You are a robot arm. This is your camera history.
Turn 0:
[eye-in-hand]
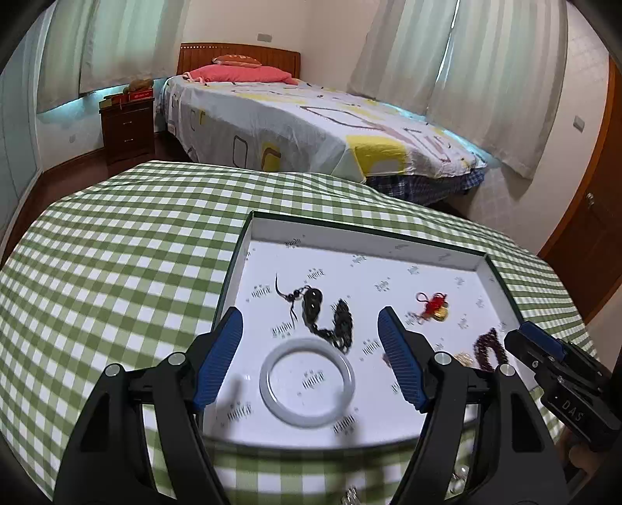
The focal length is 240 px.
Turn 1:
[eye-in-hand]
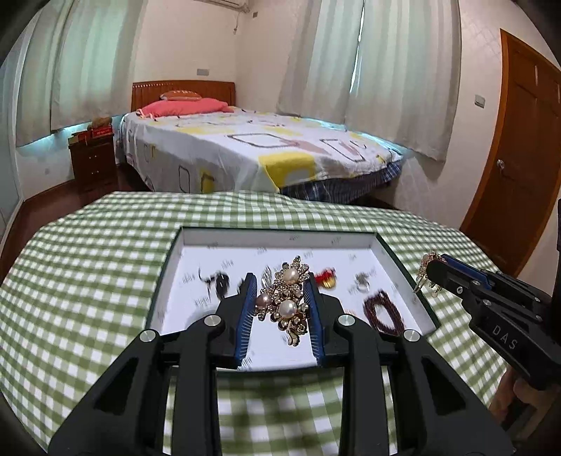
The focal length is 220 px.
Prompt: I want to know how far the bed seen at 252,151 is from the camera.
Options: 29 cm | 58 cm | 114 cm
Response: 58 cm

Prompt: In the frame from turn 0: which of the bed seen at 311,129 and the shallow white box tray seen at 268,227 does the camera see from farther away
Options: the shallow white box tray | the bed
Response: the bed

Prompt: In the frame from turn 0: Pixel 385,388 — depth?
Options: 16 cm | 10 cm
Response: 16 cm

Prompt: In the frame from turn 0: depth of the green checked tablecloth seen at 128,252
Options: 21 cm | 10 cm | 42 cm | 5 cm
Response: 21 cm

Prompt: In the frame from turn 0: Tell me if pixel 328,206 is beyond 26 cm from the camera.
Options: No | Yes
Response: Yes

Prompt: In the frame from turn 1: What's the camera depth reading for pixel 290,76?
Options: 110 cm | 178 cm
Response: 178 cm

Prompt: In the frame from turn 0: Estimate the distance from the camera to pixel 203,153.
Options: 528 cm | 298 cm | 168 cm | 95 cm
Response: 95 cm

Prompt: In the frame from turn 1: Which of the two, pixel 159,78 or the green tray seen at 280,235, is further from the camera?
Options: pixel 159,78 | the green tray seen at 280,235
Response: pixel 159,78

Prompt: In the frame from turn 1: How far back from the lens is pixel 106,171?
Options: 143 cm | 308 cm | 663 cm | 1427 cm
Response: 143 cm

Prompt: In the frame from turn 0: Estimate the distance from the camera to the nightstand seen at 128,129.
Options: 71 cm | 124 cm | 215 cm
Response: 124 cm

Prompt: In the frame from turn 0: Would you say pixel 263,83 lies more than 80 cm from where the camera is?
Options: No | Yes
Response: Yes

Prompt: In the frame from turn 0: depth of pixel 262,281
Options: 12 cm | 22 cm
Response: 22 cm

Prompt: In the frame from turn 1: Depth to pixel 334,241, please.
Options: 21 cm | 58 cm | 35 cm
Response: 35 cm

